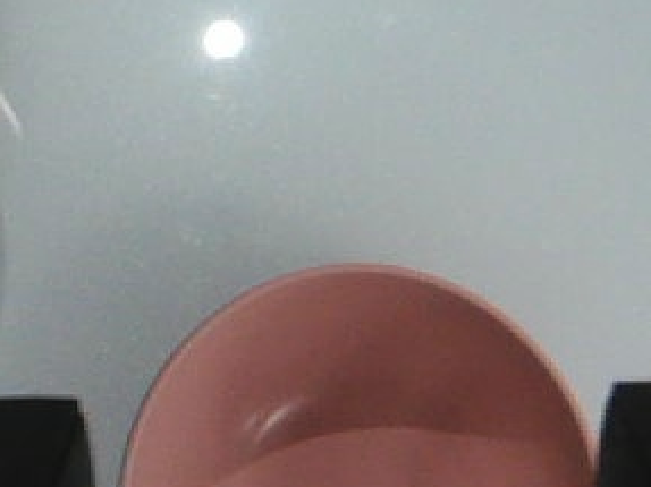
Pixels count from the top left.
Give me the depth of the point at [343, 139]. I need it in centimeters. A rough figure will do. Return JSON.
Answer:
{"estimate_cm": 41}
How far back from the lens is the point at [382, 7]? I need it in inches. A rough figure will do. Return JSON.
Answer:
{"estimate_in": 17}
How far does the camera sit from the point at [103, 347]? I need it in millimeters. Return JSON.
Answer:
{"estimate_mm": 389}
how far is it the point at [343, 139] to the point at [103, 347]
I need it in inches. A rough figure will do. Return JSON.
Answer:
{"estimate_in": 5}
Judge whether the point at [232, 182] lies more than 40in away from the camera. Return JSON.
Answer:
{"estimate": false}
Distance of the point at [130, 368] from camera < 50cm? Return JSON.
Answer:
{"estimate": true}
